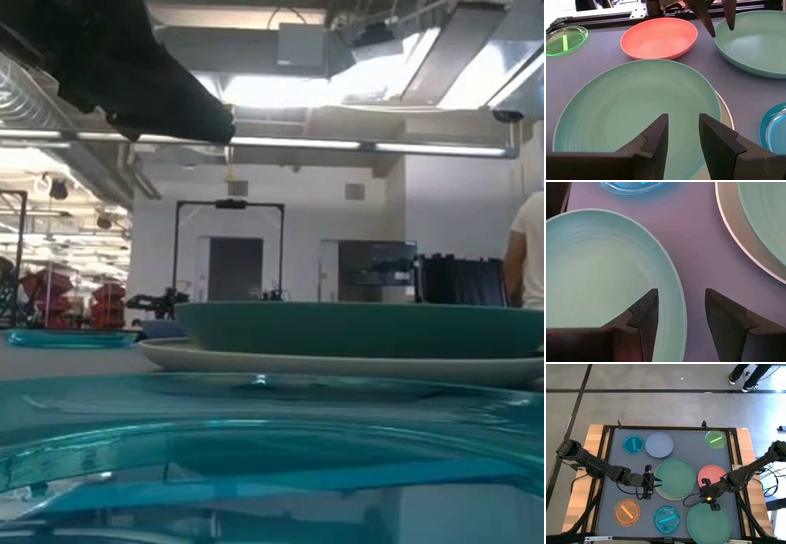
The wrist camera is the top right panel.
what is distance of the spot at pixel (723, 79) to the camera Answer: Somewhere near 12.9 in.
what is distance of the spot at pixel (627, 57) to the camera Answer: Somewhere near 16.4 in.
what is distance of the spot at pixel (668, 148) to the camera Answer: Somewhere near 9.5 in.
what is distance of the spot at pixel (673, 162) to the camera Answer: Somewhere near 8.9 in.
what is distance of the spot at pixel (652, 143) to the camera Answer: Somewhere near 2.5 in.
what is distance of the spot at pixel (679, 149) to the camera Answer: Somewhere near 9.3 in.
